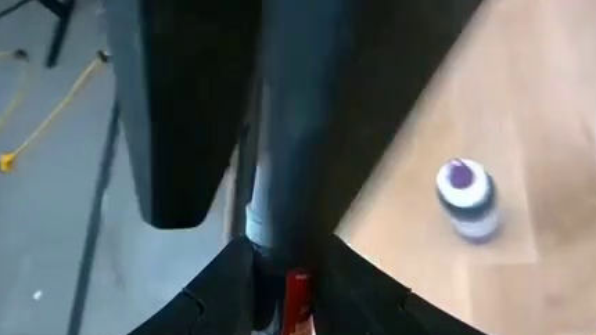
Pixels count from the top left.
Operator: Range to the spot at pixel x=4, y=220, in mm?
Robot: 2102 millimetres
Operator: What is the Euclidean distance between the spot at pixel x=4, y=220 and the spot at pixel x=4, y=78, in mm?
Robot: 1142 millimetres
Operator: What depth does the camera see the spot at pixel x=4, y=78 at, in mm?
Robot: 2723 millimetres
Operator: How far does the spot at pixel x=151, y=108 lie from the point of view of this shot, in mm?
Robot: 61 millimetres
Operator: How do the spot at pixel x=71, y=111 and the spot at pixel x=320, y=92 compare, which is closer to the camera?
Robot: the spot at pixel x=320, y=92
Operator: How far is the spot at pixel x=151, y=108 located from the spot at pixel x=71, y=111, in mm?
Robot: 2479 millimetres
